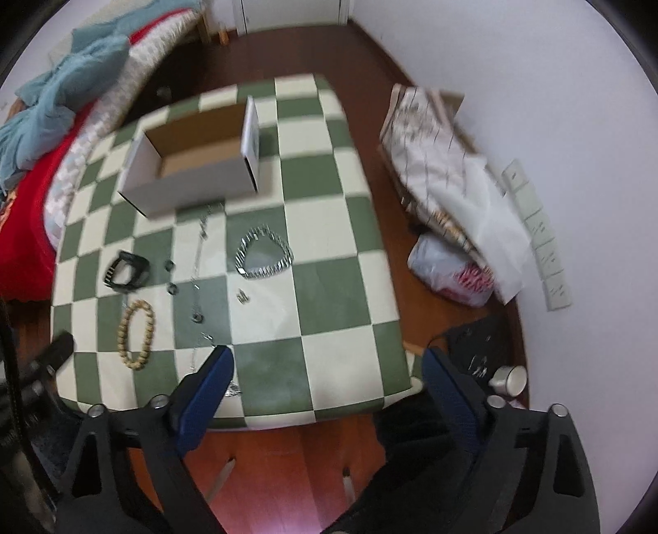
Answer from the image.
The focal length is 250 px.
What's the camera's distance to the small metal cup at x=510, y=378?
0.552 m
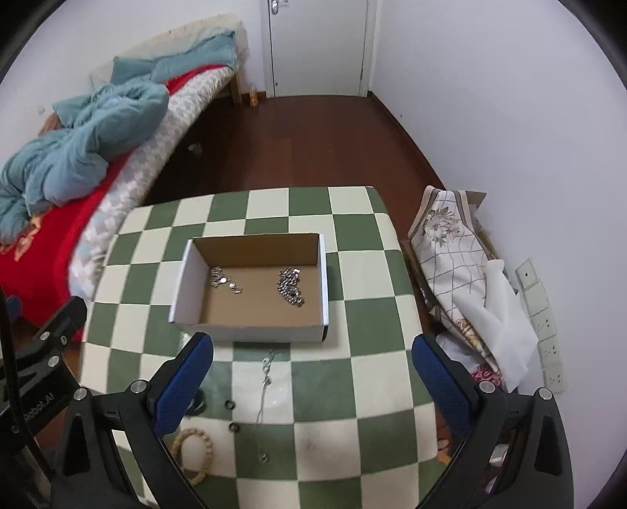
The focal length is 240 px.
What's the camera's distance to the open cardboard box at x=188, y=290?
0.283 m
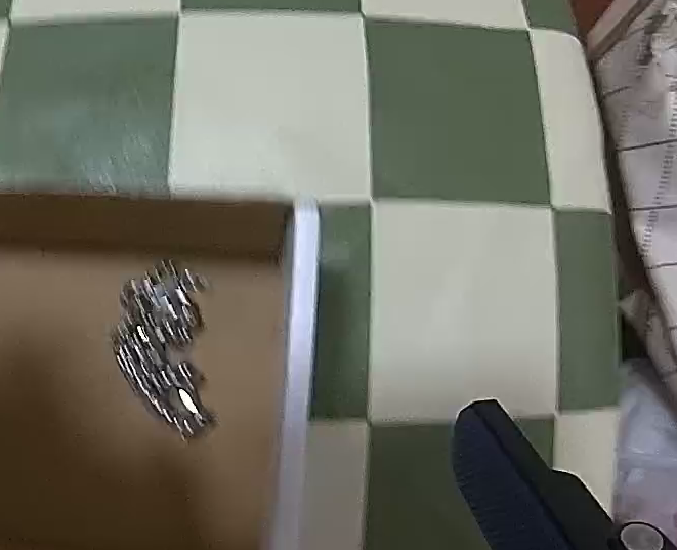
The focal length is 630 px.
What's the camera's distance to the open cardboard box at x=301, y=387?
0.152 m
